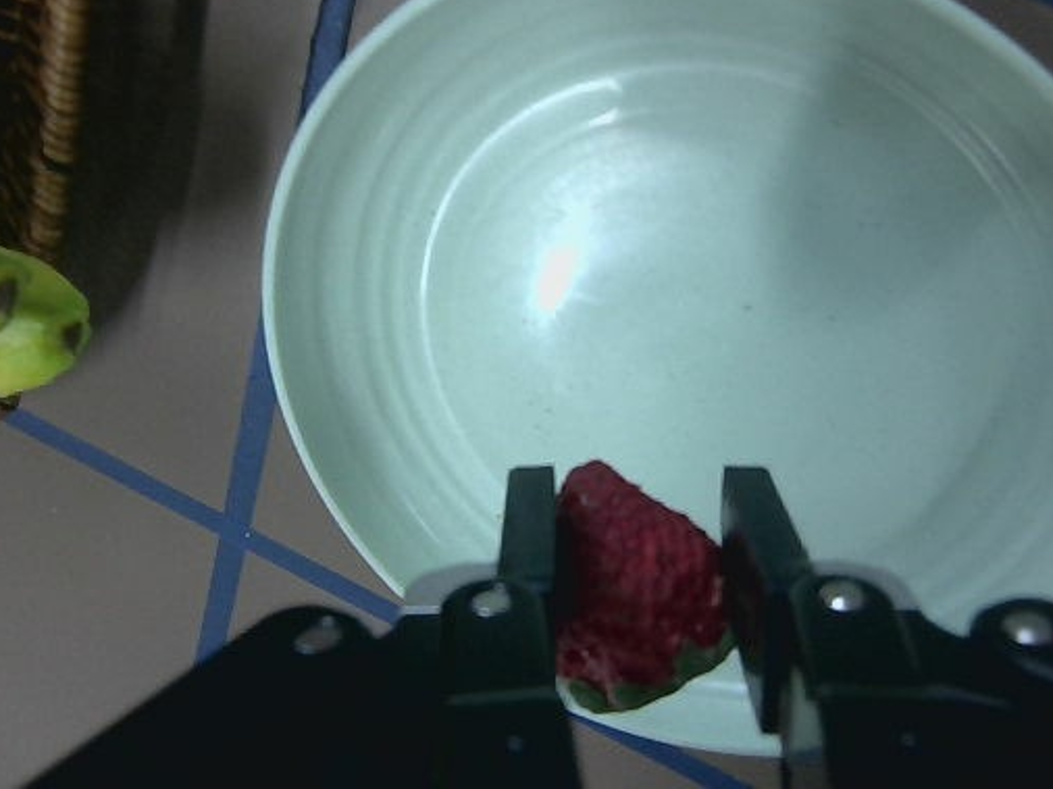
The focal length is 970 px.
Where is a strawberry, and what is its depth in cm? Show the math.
Location: (641, 623)
Edge pixels: (640, 488), (646, 703)
Size in the image = √((646 - 640)² + (703 - 488)²) = 215 px
Physical size ≈ 3.1 cm
Distance from the camera = focal length · physical size / size in the image = 970 · 3.1 / 215 = 14.0 cm
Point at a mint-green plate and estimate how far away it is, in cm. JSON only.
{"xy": [673, 200], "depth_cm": 20.7}
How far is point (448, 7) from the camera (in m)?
0.187
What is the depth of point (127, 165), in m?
0.257
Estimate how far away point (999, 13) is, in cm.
18.0
